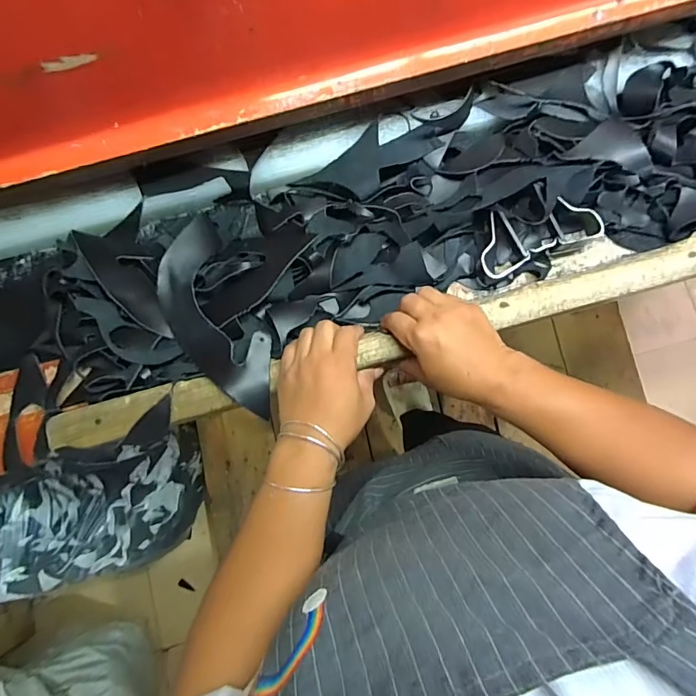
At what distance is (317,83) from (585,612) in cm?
46.5

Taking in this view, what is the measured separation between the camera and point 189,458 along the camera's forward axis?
1.312 metres

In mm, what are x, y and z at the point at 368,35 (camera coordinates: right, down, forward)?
(19, -284, 388)

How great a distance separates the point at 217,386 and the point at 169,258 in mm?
150

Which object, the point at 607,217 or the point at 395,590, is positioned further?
the point at 607,217

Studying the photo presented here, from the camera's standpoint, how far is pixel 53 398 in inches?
18.15

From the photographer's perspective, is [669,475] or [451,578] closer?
[451,578]

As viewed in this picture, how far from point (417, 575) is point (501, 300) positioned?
29.3 centimetres

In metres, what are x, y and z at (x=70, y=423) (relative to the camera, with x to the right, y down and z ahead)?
(-0.269, 0.073, 0.434)

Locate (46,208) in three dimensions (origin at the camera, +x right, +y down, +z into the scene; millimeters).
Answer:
(-343, -160, 502)

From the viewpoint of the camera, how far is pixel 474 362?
1.243 feet

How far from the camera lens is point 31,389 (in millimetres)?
482

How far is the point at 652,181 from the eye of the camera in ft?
1.555

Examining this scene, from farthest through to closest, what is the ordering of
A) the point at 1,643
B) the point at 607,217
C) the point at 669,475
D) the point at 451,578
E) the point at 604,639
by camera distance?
the point at 1,643, the point at 607,217, the point at 669,475, the point at 451,578, the point at 604,639

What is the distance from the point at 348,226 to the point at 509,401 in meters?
0.245

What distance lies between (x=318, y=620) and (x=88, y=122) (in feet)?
1.515

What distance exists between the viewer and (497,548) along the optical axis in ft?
0.790

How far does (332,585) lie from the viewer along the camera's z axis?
26.0 cm

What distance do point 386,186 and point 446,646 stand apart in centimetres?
41.5

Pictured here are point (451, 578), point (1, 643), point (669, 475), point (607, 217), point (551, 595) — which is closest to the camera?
point (551, 595)

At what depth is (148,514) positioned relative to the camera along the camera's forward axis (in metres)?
1.184

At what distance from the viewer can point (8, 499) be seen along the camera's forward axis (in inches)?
36.68

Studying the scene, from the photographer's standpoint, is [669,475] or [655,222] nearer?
[669,475]
